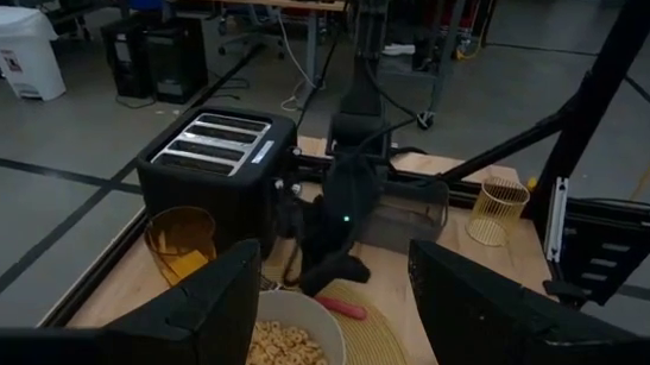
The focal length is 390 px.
| camera range to pixel [166, 30] | 2.91 meters. |
| camera range to pixel [555, 172] | 0.74 meters. |
| camera range to pixel [624, 316] | 1.65 meters. |
| camera range to pixel [99, 115] | 2.84 meters. |
| camera range to pixel [538, 51] | 4.62 meters. |
| camera range to pixel [140, 162] | 0.59 meters. |
| estimated depth of pixel [567, 1] | 5.83 meters. |
| distance from pixel [140, 162] to pixel [567, 1] | 7.00 meters. |
